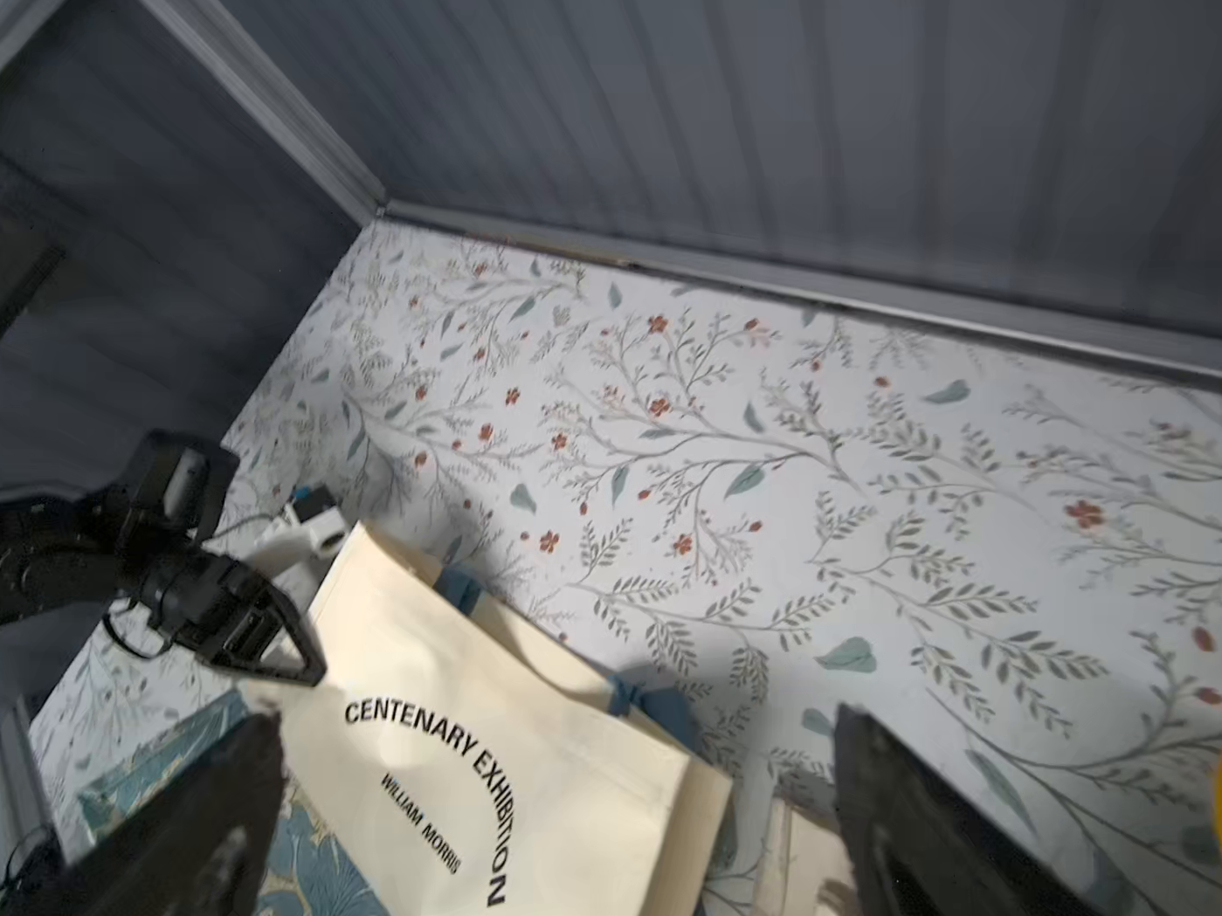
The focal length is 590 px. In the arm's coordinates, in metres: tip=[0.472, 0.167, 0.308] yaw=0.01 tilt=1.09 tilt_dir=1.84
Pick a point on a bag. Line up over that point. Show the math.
Bag: pixel (493, 801)
Spot straight below the gripper: (808, 792)
Offset right in the image ≈ -0.163 m
Offset up in the image ≈ -0.004 m
Image right, in the arm's axes = (cos(yaw), sin(yaw)) = (cos(0.01), sin(0.01)) = (1.000, 0.010)
Image up, in the arm's axes = (-sin(yaw), cos(yaw)) = (-0.010, 1.000)
Move = offset right × image right + offset up × image up = -0.163 × (1.000, 0.010) + (-0.004) × (-0.010, 1.000) = (-0.163, -0.006) m
Goal = tip + move = (0.472, 0.167) + (-0.163, -0.006) = (0.309, 0.161) m
Distance to move = √((-0.163)² + (-0.006)²) = 0.163 m
Lined up before the move (within 0.02 m)? 0.163 ≥ 0.02, so no
